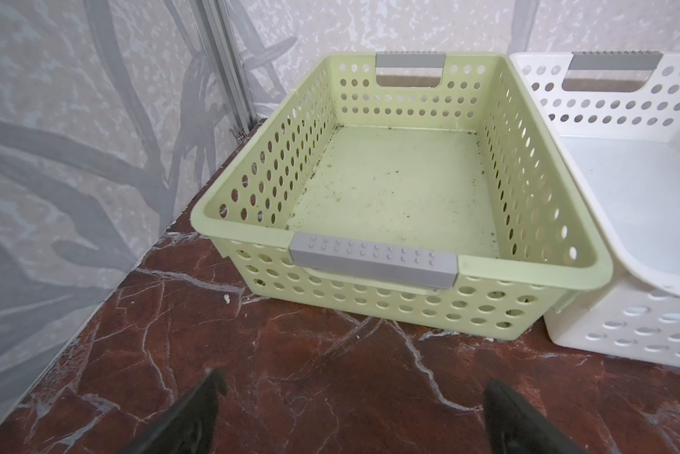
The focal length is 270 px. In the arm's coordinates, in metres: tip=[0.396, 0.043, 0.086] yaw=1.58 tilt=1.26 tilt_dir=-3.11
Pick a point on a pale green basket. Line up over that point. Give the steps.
Pale green basket: at (417, 167)
Going straight down, the gripper lands at: (354, 447)
Gap right in the picture ≈ 0.076 m
Gap up in the picture ≈ 0.239 m
Picture right, in the arm's axes = (cos(yaw), sin(yaw)) = (cos(1.58), sin(1.58)) = (-0.009, 1.000)
Picture up, in the arm's axes = (-sin(yaw), cos(yaw)) = (-1.000, -0.009)
Move = gap right · picture right + gap up · picture up = 0.076 · (-0.009, 1.000) + 0.239 · (-1.000, -0.009) = (-0.240, 0.074) m
Goal = tip + move = (0.396, 0.043) + (-0.240, 0.074) = (0.156, 0.117) m
Distance to move = √((-0.240)² + 0.074²) = 0.251 m
Lined up already (within 0.02 m)? 0.251 ≥ 0.02, so no
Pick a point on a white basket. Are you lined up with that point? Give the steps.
White basket: at (648, 145)
Going straight down, the gripper lands at: (354, 447)
Gap right in the picture ≈ 0.343 m
Gap up in the picture ≈ 0.258 m
Picture right, in the arm's axes = (cos(yaw), sin(yaw)) = (cos(1.58), sin(1.58)) = (-0.009, 1.000)
Picture up, in the arm's axes = (-sin(yaw), cos(yaw)) = (-1.000, -0.009)
Move = gap right · picture right + gap up · picture up = 0.343 · (-0.009, 1.000) + 0.258 · (-1.000, -0.009) = (-0.261, 0.341) m
Goal = tip + move = (0.396, 0.043) + (-0.261, 0.341) = (0.135, 0.384) m
Distance to move = √((-0.261)² + 0.341²) = 0.429 m
Lined up (within 0.02 m)? 0.429 ≥ 0.02, so no
